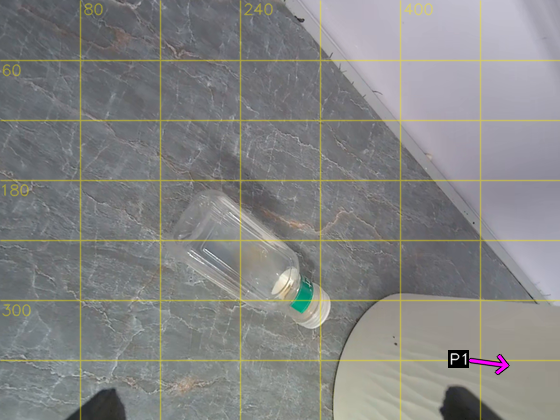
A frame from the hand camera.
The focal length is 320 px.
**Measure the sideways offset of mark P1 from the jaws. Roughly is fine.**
Right by 0.17 m

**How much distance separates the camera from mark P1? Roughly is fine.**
0.24 m

